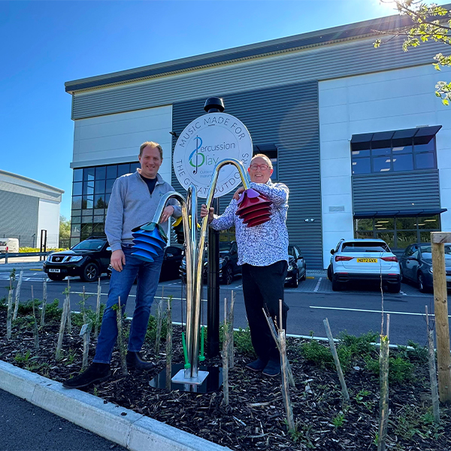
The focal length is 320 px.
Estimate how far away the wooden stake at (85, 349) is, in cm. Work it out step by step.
Edges: (85, 323), (83, 369)
True span ≈ 38.2 cm
Span in the image = √((85 − 83)² + (369 − 323)²) = 46 px
Depth = focal length × true span / span in the image = 320 × 38.2 / 46 = 265.7 cm
